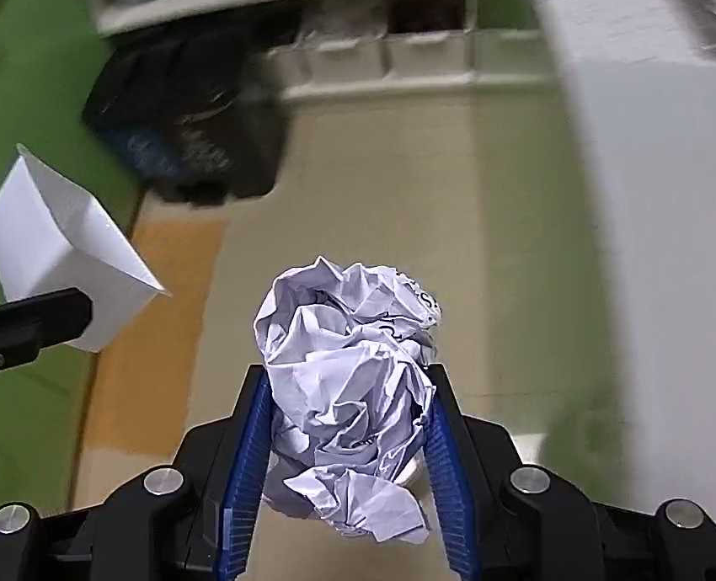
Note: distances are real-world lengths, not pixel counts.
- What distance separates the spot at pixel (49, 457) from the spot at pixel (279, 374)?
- 113.3 cm
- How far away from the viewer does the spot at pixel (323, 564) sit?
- 88.2 cm
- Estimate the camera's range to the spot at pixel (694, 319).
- 16.9 cm
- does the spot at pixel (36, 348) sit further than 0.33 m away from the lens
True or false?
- false
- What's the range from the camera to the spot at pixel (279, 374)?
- 11.0 cm
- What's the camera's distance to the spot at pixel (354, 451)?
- 10.7 cm
